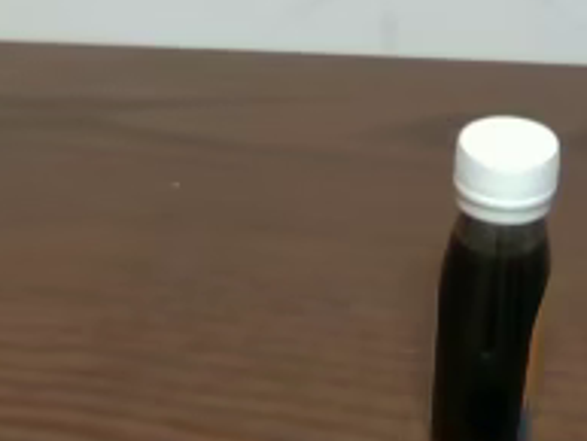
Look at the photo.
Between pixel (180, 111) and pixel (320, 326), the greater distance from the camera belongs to pixel (180, 111).
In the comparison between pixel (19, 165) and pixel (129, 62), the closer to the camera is pixel (19, 165).
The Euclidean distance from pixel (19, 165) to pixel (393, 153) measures 19 centimeters.
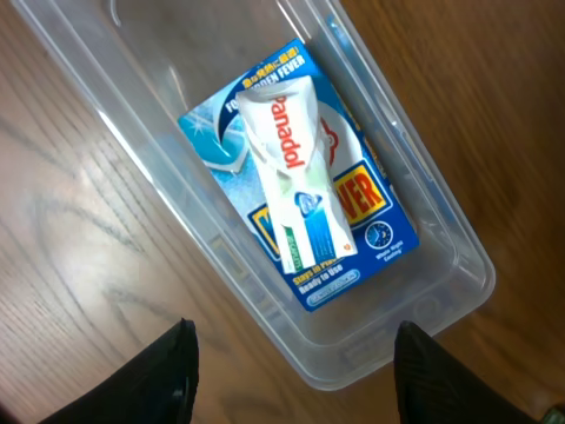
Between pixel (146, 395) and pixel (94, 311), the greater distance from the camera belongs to pixel (94, 311).
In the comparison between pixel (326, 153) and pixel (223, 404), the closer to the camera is pixel (326, 153).
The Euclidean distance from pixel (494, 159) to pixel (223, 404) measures 32 centimeters.
